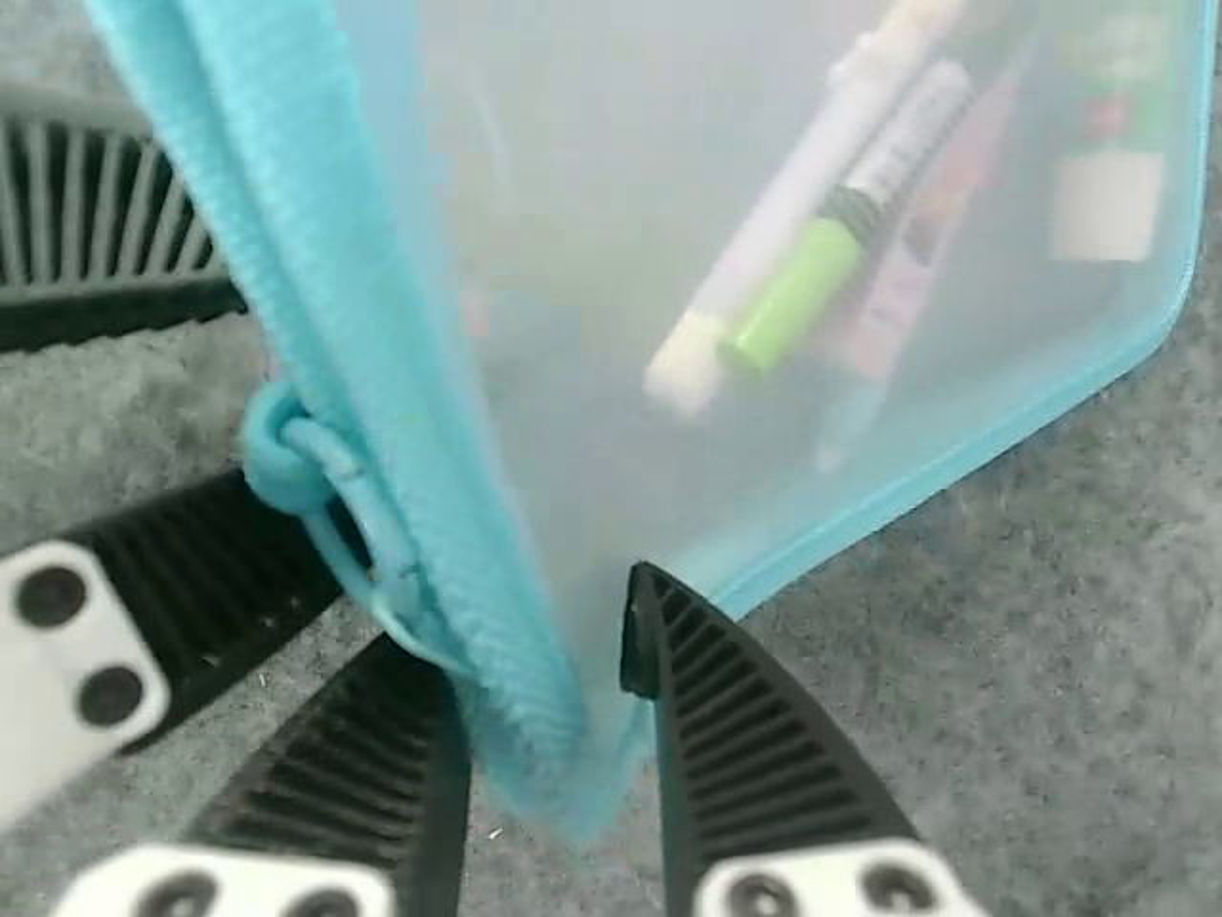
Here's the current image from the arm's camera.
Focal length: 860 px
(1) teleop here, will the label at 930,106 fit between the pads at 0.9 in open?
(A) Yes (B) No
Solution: (A)
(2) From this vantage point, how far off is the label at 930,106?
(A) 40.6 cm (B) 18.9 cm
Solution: (B)
